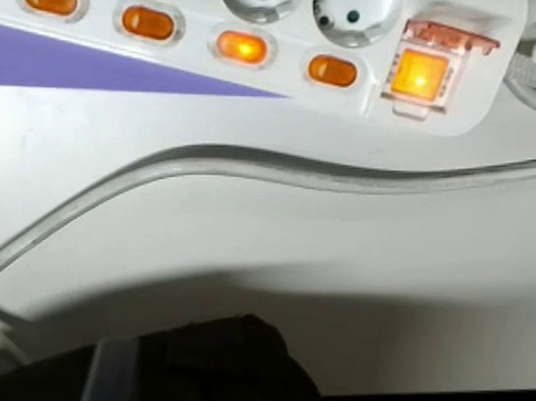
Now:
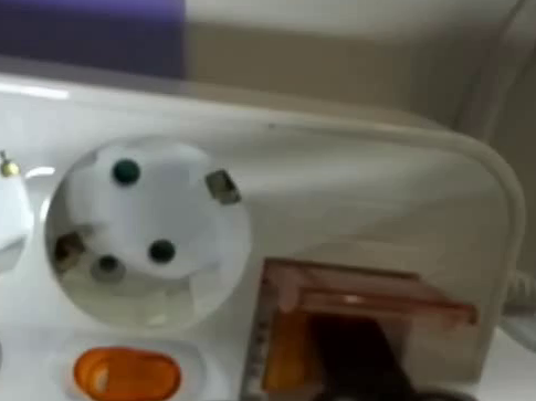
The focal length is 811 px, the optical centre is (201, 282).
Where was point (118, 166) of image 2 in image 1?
out of view
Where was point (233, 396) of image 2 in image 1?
[378, 91]
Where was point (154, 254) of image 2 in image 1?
[348, 17]
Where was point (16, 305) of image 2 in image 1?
[289, 28]
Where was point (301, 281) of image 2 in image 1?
[422, 30]
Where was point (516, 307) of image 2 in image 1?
[515, 71]
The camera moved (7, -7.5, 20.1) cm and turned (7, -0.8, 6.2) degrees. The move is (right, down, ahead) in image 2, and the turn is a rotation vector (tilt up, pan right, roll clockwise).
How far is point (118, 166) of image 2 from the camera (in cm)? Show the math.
Same point in image 1: out of view, so can't triangulate
Depth: about 16.6 cm
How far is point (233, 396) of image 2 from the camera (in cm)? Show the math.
Same point in image 1: (378, 91)
Lens distortion: small
Corrected for the turn = (378, 91) rotated by (-7, 0.8, -6.2) degrees = (370, 174)
Disparity in y = 174 - 396 = -222 px
Pixels from centre = 174 - 282 = -108 px
Depth = (focal length * move down - pixels from centre * move ahead) / disparity = (811 * (-7.5) - (-108) * 20.1) / (-222) = (-6082.5 - (-2170.8)) / (-222) = -3911.7 / (-222) = 17.6 cm
